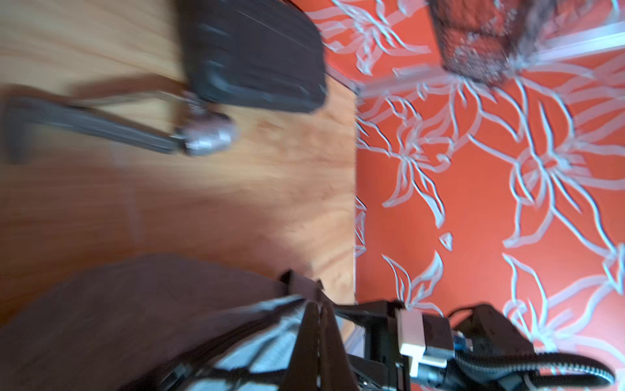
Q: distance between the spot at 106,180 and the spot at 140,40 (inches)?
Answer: around 5.7 in
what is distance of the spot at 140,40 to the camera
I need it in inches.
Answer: around 9.3 in
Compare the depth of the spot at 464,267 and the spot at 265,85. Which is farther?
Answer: the spot at 464,267
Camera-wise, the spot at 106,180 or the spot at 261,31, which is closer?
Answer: the spot at 106,180
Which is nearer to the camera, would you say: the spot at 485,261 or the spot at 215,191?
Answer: the spot at 215,191
